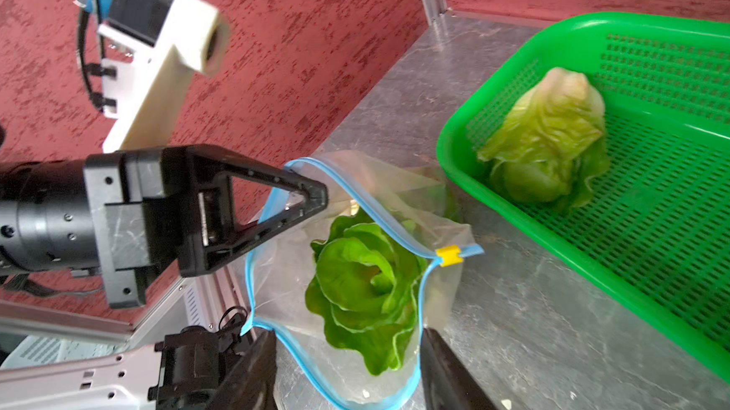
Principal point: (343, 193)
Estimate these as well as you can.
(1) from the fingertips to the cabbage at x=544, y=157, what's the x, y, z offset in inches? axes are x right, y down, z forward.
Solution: [7.8, -3.1, 7.2]
